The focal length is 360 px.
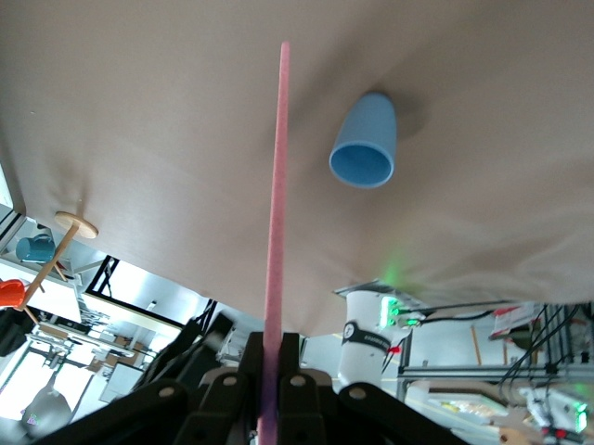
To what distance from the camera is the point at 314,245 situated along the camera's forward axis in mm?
847

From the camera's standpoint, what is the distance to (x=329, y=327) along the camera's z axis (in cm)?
137.5

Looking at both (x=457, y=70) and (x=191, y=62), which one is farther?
(x=191, y=62)

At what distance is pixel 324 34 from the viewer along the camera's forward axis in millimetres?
413

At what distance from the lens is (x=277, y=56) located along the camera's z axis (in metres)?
0.45

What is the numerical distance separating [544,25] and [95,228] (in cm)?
121.0

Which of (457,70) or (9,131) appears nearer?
(457,70)

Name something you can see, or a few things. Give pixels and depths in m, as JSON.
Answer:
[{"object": "chopstick", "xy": [276, 184], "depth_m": 0.184}]

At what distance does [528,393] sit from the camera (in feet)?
4.47

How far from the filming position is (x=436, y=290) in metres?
0.88

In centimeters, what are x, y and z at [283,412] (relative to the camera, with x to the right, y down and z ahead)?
(-0.4, 5.2, 9.8)

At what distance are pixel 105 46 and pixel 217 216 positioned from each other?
42.6 centimetres

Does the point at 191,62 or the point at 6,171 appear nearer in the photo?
the point at 191,62

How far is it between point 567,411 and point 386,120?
1.51 metres

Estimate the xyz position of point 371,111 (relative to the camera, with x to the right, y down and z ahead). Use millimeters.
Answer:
(87, -136, 433)

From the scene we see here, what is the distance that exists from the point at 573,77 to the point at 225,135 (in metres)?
0.47

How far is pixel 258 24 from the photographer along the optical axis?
1.390 feet

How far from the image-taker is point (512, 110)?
16.90 inches
